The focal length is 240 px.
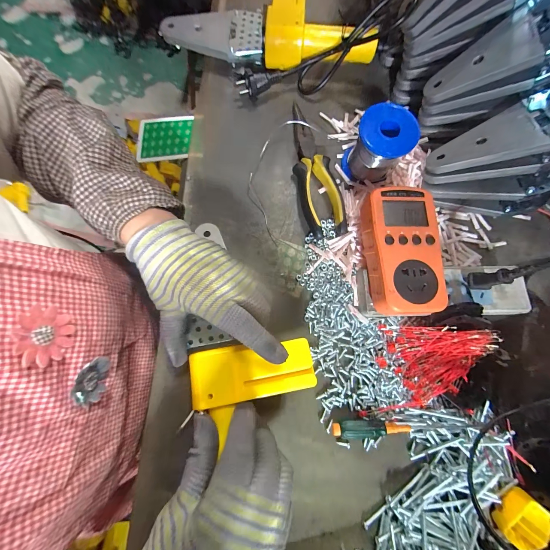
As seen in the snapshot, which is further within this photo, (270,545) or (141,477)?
(141,477)

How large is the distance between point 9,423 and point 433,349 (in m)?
0.342

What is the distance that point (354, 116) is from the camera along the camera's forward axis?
324 mm

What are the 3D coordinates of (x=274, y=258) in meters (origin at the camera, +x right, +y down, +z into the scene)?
(-0.001, -0.020, 0.283)

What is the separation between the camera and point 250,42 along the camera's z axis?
0.988 ft

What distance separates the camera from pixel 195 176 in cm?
29.4

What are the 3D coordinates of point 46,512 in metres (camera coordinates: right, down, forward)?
(-0.157, 0.163, 0.165)

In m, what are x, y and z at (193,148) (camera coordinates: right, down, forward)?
(-0.103, -0.161, 0.305)

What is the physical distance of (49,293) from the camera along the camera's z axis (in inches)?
6.81

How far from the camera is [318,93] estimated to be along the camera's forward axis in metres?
0.322

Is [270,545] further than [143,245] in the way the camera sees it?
No

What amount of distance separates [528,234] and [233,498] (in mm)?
422

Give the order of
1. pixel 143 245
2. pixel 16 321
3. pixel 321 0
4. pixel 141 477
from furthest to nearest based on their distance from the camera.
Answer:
1. pixel 321 0
2. pixel 141 477
3. pixel 143 245
4. pixel 16 321

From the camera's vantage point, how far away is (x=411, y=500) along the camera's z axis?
0.236 m

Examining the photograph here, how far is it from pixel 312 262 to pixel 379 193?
99mm

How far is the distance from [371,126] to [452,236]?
0.540ft

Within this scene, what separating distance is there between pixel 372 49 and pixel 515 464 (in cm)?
49.0

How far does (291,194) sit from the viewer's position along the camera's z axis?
0.298 m

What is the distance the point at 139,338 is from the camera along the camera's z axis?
0.865ft

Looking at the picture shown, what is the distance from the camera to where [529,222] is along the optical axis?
304 mm

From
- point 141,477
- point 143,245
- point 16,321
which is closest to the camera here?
point 16,321

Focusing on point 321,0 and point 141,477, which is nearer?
point 141,477

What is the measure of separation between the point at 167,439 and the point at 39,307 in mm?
168
